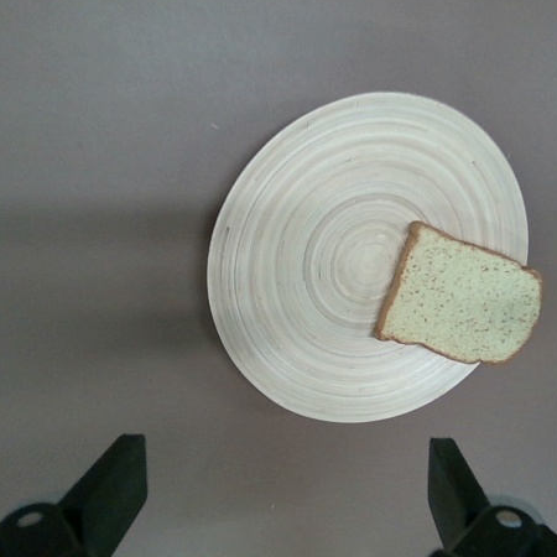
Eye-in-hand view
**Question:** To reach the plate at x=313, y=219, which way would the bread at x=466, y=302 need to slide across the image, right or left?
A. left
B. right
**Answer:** A

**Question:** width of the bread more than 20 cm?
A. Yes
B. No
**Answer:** B

